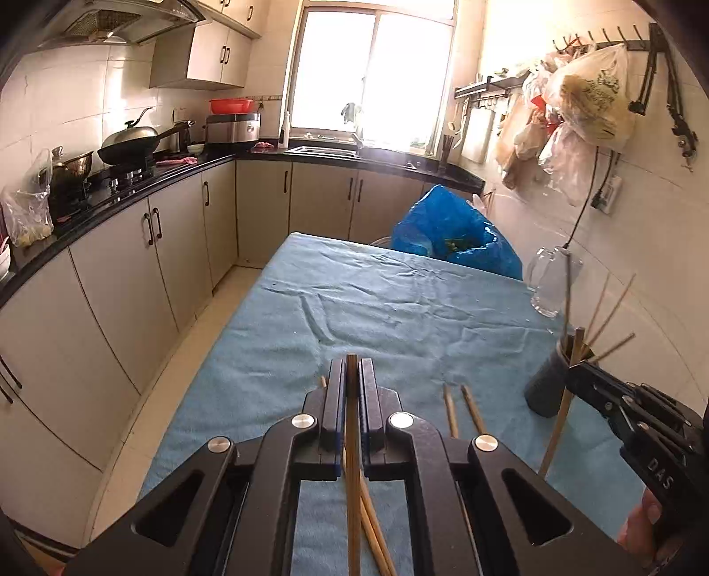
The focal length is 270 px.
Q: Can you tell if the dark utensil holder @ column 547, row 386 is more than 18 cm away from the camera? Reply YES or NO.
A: YES.
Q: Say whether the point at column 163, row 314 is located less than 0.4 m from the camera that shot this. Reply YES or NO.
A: NO.
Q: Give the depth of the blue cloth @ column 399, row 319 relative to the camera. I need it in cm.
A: 42.6
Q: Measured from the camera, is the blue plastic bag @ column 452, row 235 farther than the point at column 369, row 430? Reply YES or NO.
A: YES.
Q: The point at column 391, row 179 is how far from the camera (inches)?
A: 54.0
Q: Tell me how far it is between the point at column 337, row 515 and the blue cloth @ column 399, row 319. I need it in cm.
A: 30.1
